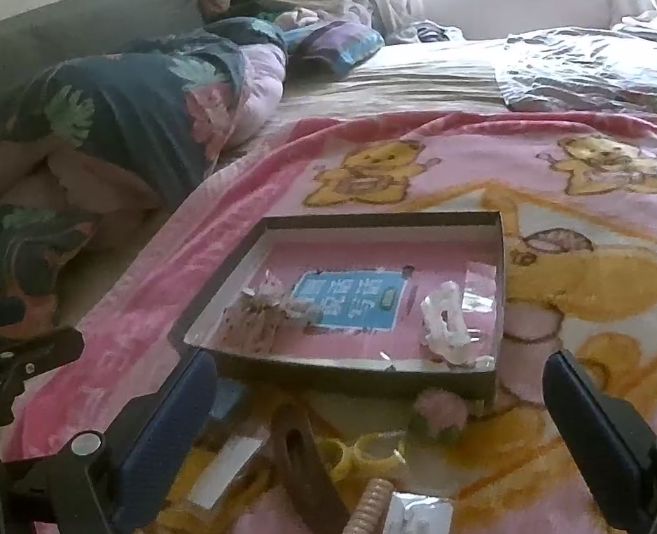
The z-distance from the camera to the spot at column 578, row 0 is 203.1 cm.
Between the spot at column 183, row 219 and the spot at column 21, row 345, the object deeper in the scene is the spot at column 183, row 219.
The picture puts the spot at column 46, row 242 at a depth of 53.6 cm.
